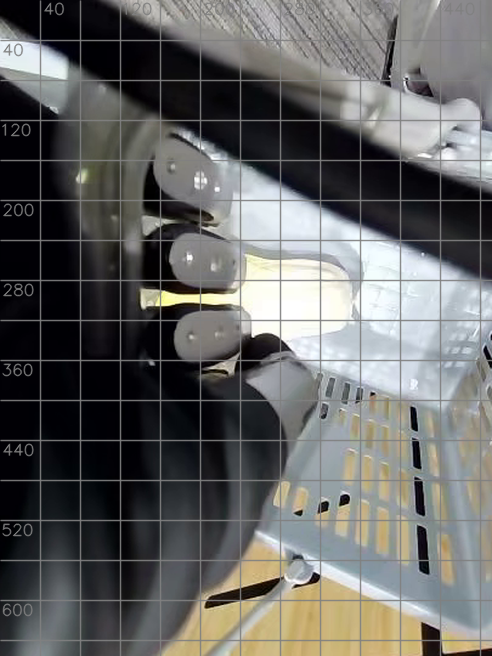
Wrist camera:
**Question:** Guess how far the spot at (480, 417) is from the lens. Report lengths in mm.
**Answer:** 273

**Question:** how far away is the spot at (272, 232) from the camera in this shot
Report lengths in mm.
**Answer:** 304

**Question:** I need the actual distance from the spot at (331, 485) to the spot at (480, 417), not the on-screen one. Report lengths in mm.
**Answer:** 131

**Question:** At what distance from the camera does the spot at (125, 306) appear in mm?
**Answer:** 73

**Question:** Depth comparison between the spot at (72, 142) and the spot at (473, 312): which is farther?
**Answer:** spot at (473, 312)

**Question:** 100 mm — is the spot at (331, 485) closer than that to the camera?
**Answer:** No.

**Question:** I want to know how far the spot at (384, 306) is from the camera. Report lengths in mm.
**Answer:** 311

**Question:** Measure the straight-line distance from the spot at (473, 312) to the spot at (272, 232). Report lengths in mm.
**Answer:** 178

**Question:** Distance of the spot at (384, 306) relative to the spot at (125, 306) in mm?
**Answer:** 278

